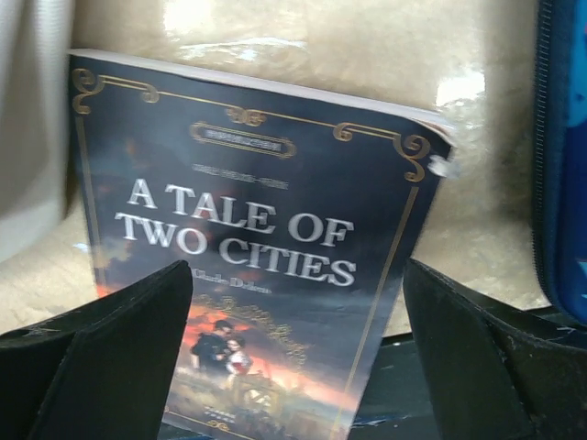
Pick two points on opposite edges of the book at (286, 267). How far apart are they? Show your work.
Actual size: about 14.4 cm
Edges: (88, 231), (399, 288)
Apparent size = sqrt((399 - 88)^2 + (288 - 231)^2) = 316 px
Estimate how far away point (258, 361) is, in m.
0.19
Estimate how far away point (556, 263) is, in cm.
13.2
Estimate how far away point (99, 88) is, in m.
0.13
